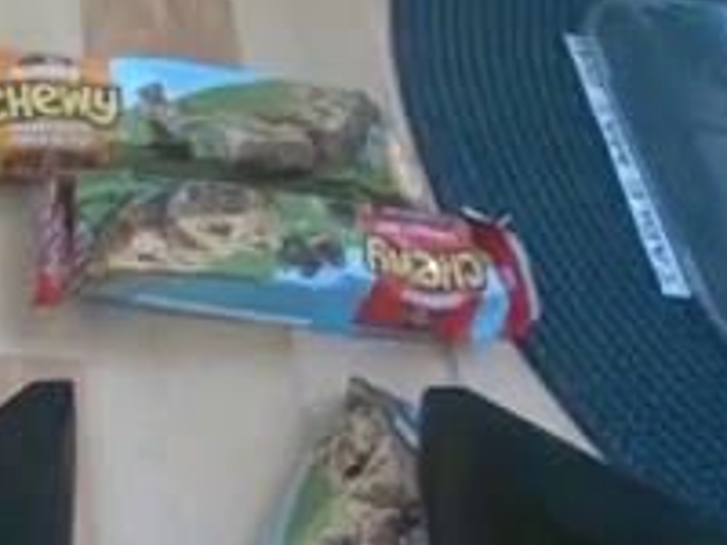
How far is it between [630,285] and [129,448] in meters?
0.157

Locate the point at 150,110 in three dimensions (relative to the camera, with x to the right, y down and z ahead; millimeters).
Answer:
(-52, -40, 284)

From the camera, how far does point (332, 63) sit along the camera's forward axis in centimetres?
34.9

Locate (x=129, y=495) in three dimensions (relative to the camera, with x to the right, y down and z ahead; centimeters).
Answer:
(-5.0, 4.8, 24.9)

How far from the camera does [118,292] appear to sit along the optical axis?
0.869ft

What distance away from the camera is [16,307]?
26.2 cm

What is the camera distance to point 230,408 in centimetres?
27.1

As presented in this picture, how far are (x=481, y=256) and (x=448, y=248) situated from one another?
0.034 ft

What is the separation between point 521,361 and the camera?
317 millimetres

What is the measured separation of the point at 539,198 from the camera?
0.350 metres

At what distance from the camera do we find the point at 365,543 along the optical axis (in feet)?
0.785

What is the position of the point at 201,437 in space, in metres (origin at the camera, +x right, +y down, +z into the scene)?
(-0.037, 0.037, 0.264)

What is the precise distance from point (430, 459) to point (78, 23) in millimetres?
244

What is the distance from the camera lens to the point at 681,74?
0.409 meters

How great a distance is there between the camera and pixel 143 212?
266mm

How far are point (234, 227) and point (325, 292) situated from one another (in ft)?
0.087

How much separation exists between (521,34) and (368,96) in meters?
0.068
